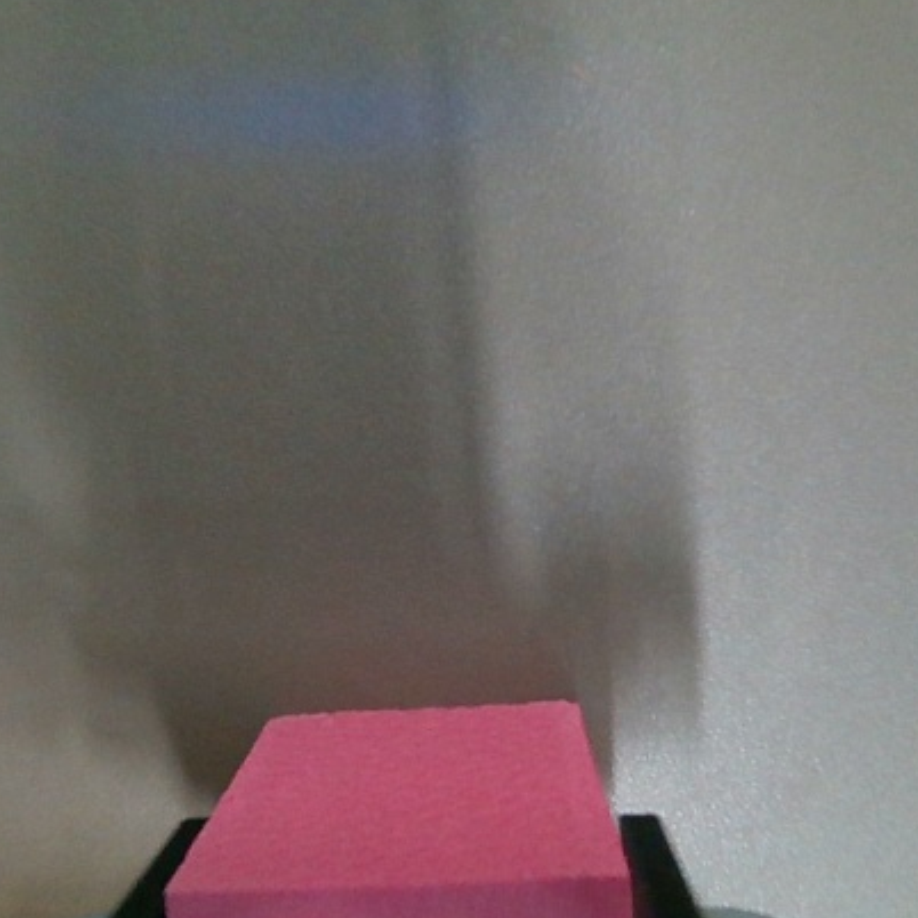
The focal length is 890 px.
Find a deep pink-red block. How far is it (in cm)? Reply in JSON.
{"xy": [400, 894], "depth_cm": 10.9}
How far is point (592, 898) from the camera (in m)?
0.111
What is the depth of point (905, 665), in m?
0.171
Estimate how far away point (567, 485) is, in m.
0.165
